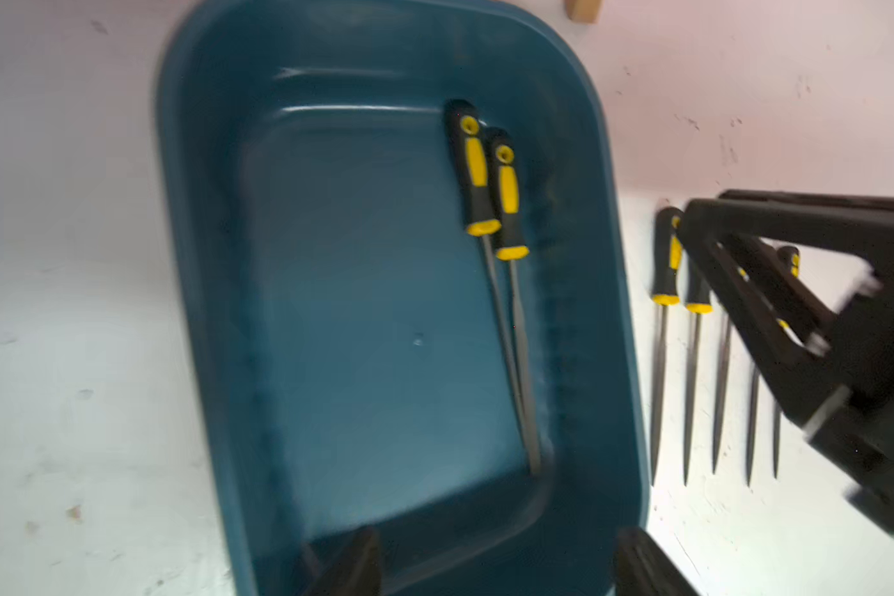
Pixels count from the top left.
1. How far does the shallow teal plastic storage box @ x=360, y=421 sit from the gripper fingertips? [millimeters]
125mm
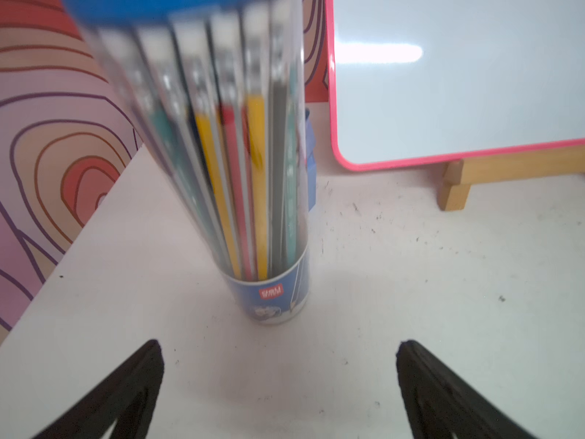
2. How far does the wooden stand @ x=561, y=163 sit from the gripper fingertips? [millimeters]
261mm
